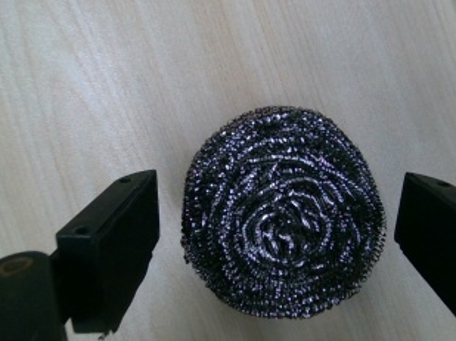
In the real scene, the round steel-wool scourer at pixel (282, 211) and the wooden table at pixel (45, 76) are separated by 0.103 m, point to point.
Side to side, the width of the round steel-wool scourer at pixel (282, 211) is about 0.055 m.
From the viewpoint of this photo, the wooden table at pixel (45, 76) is 0.119 m away.
